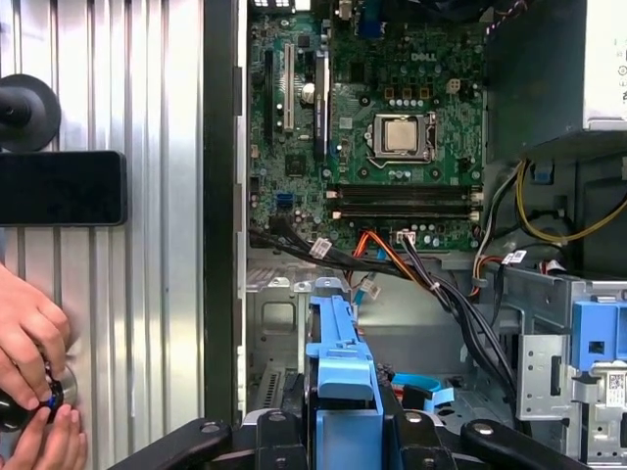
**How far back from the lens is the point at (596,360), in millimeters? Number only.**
261

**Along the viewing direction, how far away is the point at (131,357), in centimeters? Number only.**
43.0

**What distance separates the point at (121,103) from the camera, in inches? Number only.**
16.4

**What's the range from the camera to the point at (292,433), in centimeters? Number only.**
9.8

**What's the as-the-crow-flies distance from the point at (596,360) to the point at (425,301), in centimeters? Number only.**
18.1

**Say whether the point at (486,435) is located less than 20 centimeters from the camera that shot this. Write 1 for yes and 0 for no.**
1

